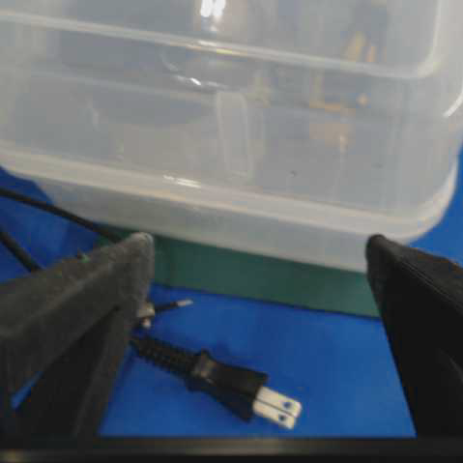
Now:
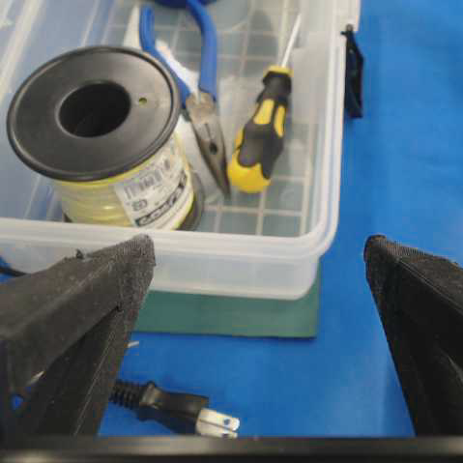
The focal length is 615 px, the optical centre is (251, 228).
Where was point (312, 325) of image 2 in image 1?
hidden
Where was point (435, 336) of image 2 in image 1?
on the gripper
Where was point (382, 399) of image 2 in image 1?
hidden
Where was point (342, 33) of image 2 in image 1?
out of view
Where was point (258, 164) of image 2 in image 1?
hidden
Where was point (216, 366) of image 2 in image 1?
[276, 338]
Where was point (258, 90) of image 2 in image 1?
[345, 22]
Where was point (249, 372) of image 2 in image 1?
[313, 349]
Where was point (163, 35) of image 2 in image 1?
out of view
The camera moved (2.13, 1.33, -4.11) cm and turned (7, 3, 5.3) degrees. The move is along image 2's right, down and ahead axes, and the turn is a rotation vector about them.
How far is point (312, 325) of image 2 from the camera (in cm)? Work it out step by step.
In image 1: hidden, so can't triangulate
Estimated depth ≈ 32.7 cm
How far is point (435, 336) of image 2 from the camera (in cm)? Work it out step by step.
In image 1: it moves with the camera, so can't triangulate
Estimated depth ≈ 11.5 cm
